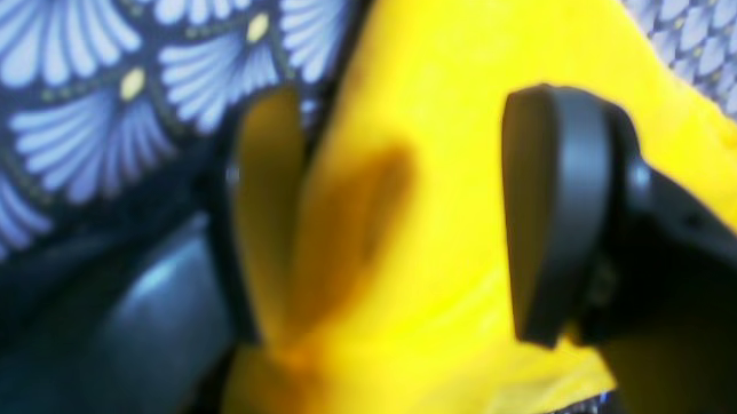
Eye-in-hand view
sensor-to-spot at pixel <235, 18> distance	12.5 centimetres
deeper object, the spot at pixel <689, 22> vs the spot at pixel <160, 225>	the spot at pixel <689, 22>
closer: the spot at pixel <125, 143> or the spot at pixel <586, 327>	the spot at pixel <586, 327>
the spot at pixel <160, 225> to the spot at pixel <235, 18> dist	5.6 centimetres
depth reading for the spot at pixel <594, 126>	8.8 centimetres
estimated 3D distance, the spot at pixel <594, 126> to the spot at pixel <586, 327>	3.3 centimetres
